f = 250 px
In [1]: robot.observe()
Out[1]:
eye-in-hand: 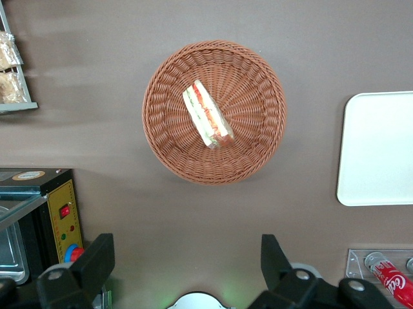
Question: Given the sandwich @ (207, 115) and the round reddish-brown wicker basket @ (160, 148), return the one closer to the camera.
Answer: sandwich

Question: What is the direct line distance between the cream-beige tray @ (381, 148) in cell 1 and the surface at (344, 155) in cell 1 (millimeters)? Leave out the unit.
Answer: 84

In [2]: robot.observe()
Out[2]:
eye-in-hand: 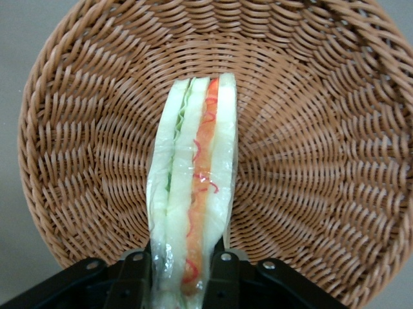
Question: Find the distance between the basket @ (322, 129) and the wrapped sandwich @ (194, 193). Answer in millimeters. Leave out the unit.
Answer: 124

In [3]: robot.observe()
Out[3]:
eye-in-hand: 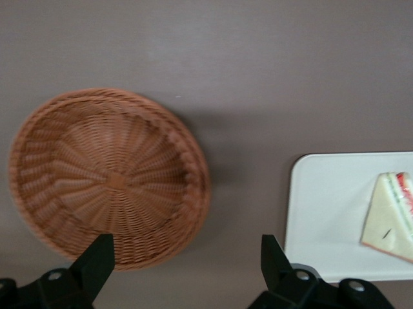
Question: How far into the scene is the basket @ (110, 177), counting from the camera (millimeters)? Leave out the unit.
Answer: 406

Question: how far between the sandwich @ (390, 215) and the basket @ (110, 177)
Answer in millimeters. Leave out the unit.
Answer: 484

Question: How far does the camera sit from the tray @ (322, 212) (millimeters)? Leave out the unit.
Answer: 452

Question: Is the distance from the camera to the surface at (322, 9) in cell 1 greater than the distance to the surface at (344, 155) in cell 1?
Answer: no

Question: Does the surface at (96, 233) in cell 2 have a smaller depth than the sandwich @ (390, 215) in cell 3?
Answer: yes

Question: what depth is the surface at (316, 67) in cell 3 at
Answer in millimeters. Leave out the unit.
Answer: 379

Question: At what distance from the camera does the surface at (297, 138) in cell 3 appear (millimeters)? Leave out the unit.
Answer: 411

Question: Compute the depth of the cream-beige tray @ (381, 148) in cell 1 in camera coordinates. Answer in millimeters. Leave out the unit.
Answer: 567

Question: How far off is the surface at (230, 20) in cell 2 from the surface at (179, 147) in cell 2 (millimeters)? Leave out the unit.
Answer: 104

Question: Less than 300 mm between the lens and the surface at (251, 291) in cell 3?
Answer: no

